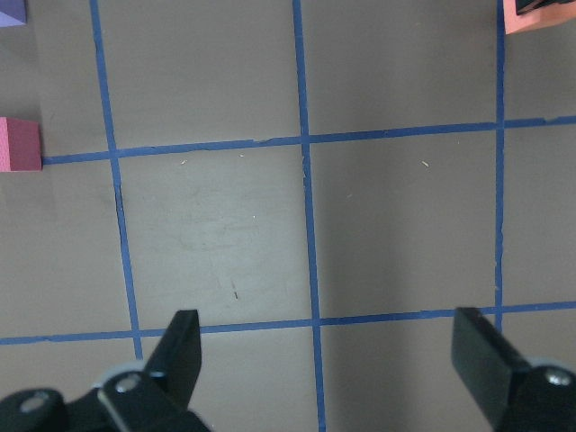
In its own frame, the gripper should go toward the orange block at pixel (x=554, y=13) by 196 mm to the right and 161 mm up.
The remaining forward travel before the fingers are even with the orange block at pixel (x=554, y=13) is 226 mm.
